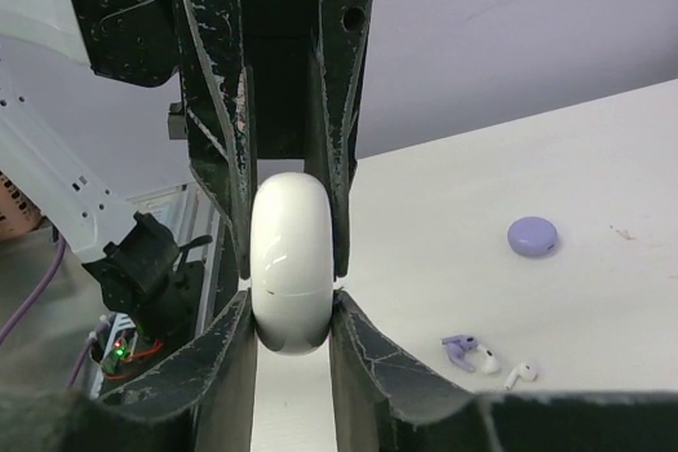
is the case at (293, 261) closer to the camera than the lilac earbud or farther? one word please
closer

Measured against the lilac round disc, does the case at (293, 261) sit left or right in the frame?
left

If the robot picked up the lilac round disc and carried it to the case at (293, 261), would that object end up farther from the camera or closer to it than where it started?
closer

The case at (293, 261) is the destination. Which way should the lilac earbud be pushed: left or right?
left

